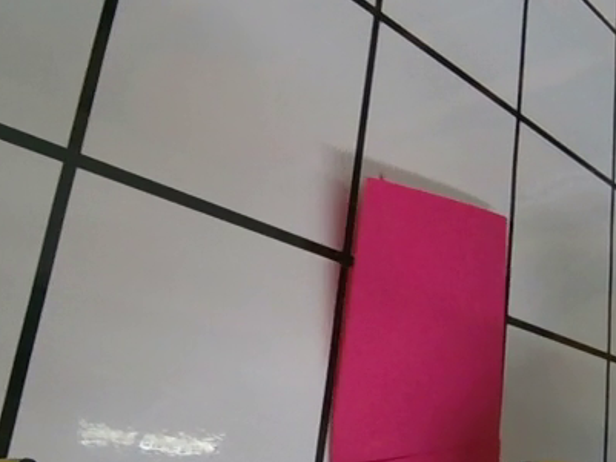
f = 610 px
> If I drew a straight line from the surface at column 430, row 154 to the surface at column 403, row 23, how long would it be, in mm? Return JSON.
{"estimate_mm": 54}
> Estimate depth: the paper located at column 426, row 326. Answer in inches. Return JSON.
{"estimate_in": 9.4}
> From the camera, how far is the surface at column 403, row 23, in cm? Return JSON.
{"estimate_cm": 25.4}
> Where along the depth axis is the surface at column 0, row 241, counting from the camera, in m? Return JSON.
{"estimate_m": 0.141}
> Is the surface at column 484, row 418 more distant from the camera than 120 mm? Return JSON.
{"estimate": true}
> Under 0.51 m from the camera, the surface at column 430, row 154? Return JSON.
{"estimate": true}
